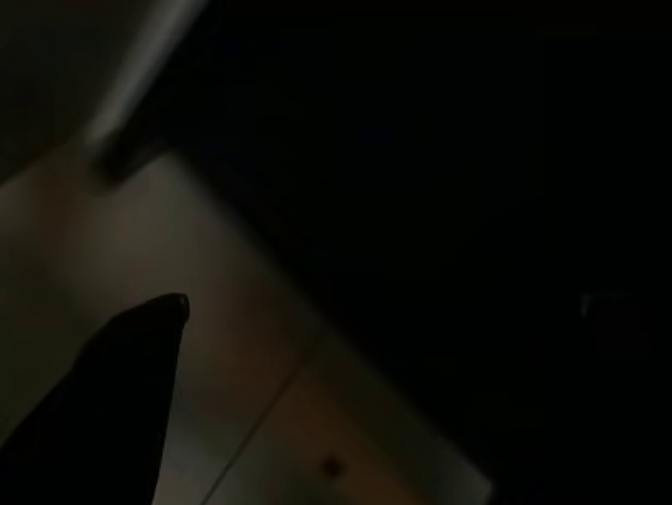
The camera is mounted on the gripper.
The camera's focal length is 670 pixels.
Give me the range from the camera to the spot at x=65, y=258. (in centimeters) Round it. -> 85 centimeters
From the camera, how far is the spot at x=277, y=404 (centimeters)? Round it. -> 96 centimeters
If you measured from the camera, how much farther would the spot at x=24, y=161 be than the spot at x=156, y=4 (centimeters)? Round it. -> 12 centimeters
